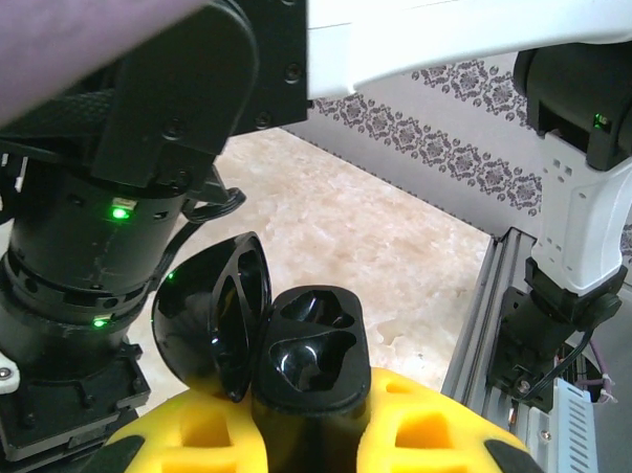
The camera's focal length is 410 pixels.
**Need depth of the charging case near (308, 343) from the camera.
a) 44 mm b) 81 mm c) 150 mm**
b

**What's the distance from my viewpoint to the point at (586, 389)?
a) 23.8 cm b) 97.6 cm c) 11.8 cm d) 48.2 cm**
d

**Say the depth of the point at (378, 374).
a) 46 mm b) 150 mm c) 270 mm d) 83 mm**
d

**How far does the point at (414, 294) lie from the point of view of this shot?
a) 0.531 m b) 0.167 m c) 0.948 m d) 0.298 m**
a

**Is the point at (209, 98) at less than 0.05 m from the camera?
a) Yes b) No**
b

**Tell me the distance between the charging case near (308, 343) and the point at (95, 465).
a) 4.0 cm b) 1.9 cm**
a

